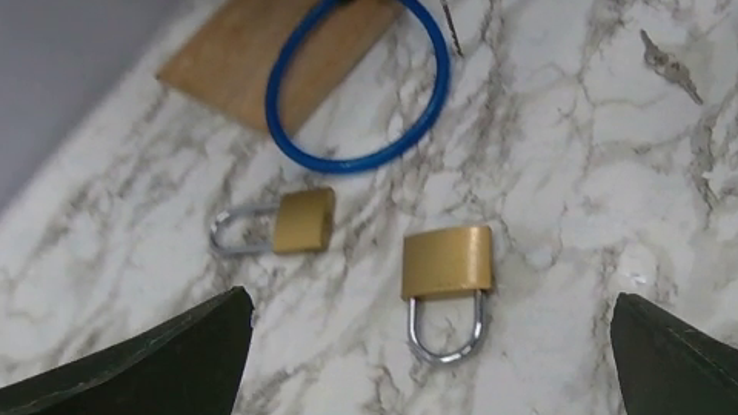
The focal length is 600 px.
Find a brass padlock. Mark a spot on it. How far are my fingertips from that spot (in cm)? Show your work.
Where the fingertips would meet: at (430, 310), depth ≈ 14.9 cm
Brass padlock: at (446, 262), depth ≈ 43.0 cm
Ahead = object depth − fingertip depth = 43.0 − 14.9 = 28.1 cm
Right of the fingertips ≈ 0.0 cm
Down from the fingertips ≈ 0.1 cm
Distance = √(ahead² + right² + down²) = √(28.1² + 0.0² + 0.1²) = 28.1 cm
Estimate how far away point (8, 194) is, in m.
0.64
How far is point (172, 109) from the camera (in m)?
0.64
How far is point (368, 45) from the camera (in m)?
0.59
